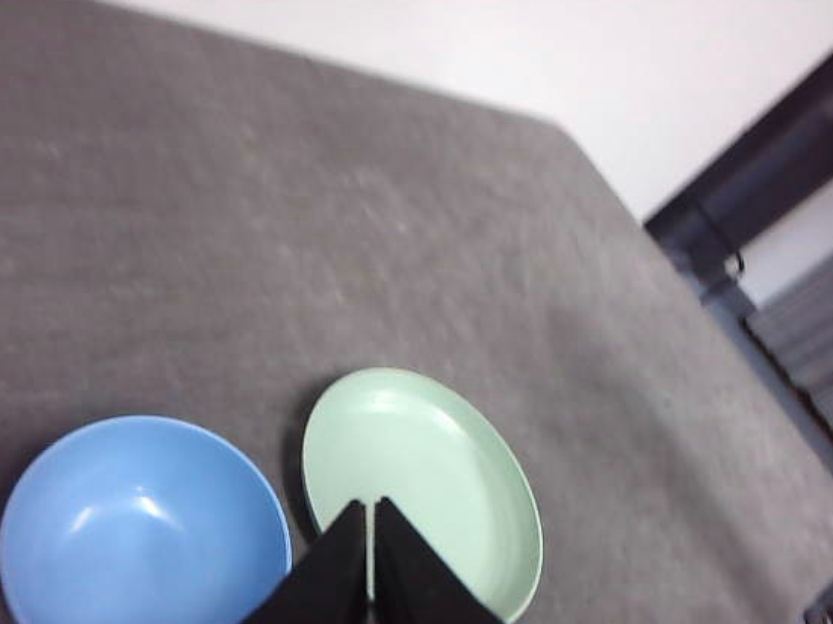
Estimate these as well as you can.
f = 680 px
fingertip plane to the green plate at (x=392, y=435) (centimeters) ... 36.0
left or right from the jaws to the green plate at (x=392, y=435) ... right
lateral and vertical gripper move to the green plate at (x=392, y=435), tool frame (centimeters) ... right: 1.5, down: 16.9
